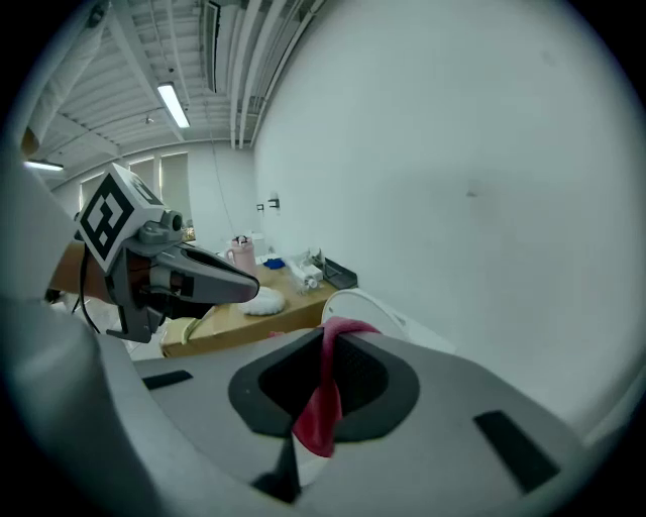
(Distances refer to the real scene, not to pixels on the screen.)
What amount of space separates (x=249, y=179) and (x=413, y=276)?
4.17 m

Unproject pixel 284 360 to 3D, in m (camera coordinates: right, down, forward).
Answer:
(-0.020, 0.052, 0.063)

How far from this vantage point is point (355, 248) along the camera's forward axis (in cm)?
69.6

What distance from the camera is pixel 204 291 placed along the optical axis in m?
0.12

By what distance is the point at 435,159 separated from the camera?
1.067ft

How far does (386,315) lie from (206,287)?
287 mm

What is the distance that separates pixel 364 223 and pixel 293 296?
443 mm

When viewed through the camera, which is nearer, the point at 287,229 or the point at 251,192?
the point at 287,229

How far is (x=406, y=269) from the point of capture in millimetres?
479

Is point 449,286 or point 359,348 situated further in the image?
point 449,286

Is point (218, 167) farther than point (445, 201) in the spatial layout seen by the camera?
Yes

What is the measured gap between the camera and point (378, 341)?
7.9cm

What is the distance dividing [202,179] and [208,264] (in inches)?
171.55

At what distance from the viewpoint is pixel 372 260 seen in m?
0.61

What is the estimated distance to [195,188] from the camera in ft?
9.39

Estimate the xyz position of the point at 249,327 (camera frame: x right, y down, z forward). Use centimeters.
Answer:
(-26.3, 25.7, 47.1)

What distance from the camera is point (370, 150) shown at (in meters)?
0.51

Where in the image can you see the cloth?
(324,400)
